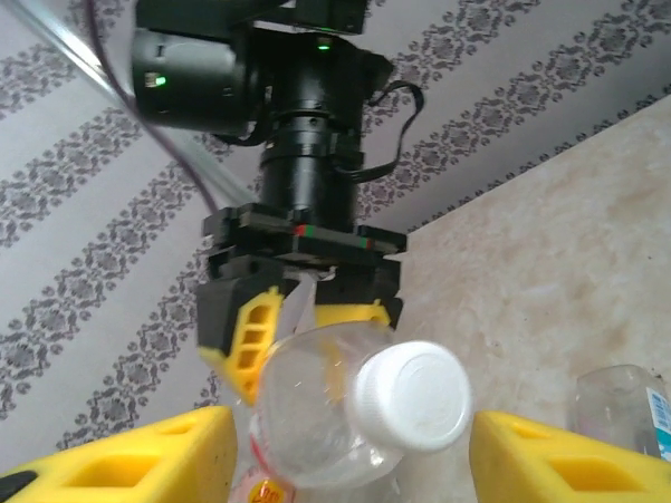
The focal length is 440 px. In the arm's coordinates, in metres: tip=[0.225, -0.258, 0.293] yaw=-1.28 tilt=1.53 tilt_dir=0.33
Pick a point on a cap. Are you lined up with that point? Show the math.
Cap: pixel (411, 393)
Going straight down, the gripper lands: below the image
Offset right in the image: about 0.002 m
Offset up in the image: about 0.025 m
Image right, in the arm's axes = (cos(yaw), sin(yaw)) = (cos(-1.28), sin(-1.28)) = (0.287, -0.958)
Image up, in the arm's axes = (-sin(yaw), cos(yaw)) = (0.958, 0.287)
Move = offset right * image right + offset up * image up = 0.002 * (0.287, -0.958) + 0.025 * (0.958, 0.287) = (0.025, 0.005) m
New position = tip + move = (0.225, -0.258) + (0.025, 0.005) = (0.250, -0.253) m
Length of the move = sqrt(0.025^2 + 0.005^2) = 0.025 m
Lined up (within 0.02 m)? 0.025 >= 0.02, so no
